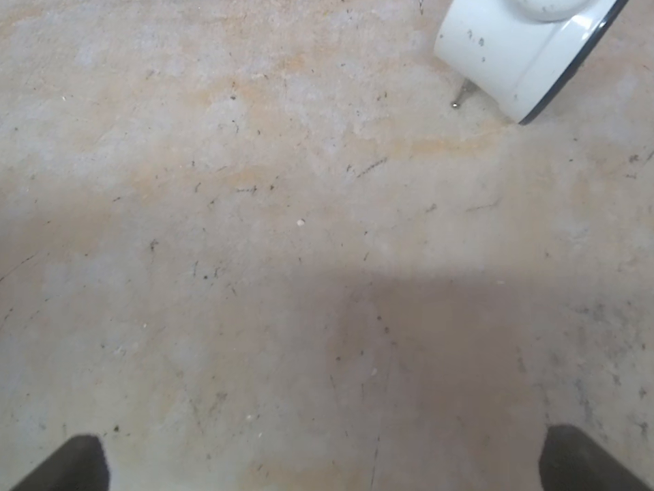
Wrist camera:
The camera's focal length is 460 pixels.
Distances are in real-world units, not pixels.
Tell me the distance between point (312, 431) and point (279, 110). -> 0.154 metres
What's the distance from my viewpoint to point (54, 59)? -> 0.292 metres
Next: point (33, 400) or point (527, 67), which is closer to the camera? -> Point (527, 67)
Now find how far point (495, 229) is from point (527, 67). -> 0.067 metres
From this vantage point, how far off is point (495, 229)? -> 0.209 metres
